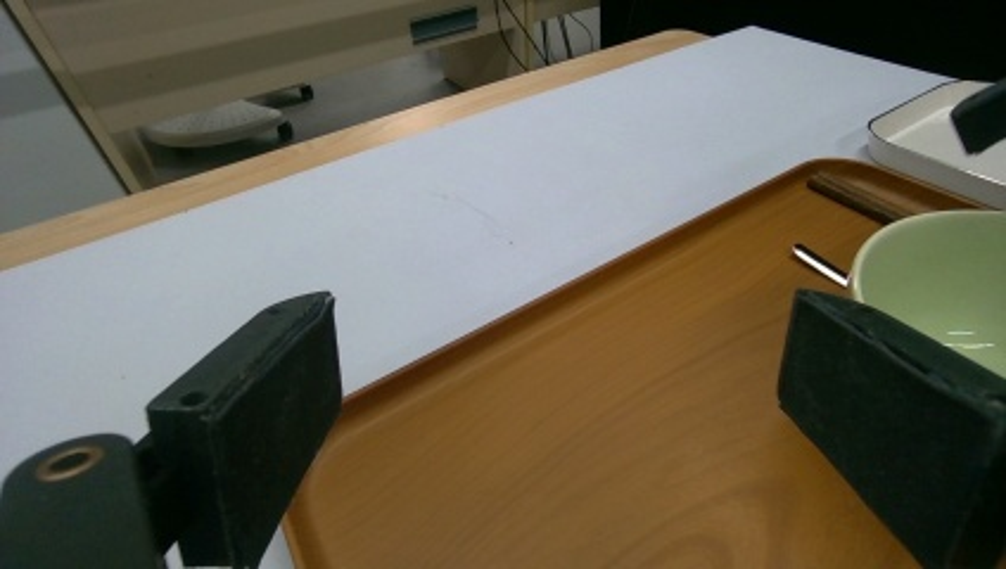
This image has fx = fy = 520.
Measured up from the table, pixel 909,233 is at 6.3 cm.
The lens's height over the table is 18.9 cm.
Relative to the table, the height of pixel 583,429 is 0.0 cm.
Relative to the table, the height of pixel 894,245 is 6.1 cm.
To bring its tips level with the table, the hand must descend 10.6 cm.
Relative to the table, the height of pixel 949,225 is 6.4 cm.
